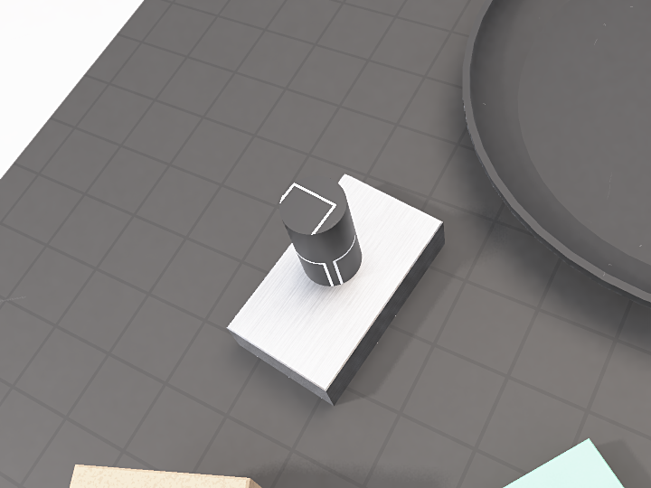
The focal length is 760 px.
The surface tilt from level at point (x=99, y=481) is 0°.
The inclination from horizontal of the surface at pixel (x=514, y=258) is 0°.
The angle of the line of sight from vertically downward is 30°.
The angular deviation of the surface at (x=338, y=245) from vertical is 0°.
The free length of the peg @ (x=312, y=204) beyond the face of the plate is 40 millimeters.
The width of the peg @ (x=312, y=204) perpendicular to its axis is 23 millimeters.
